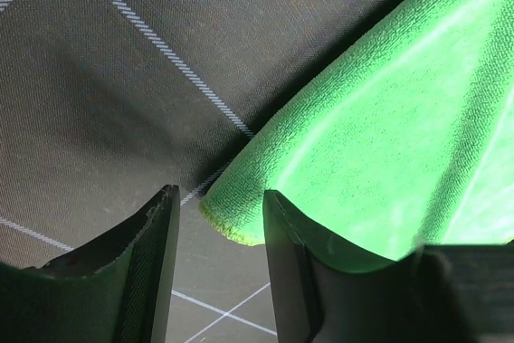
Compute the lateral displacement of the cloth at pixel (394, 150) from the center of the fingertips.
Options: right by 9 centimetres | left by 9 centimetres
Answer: right by 9 centimetres
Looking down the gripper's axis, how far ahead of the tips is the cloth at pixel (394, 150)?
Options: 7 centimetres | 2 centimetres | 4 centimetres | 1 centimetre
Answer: 4 centimetres
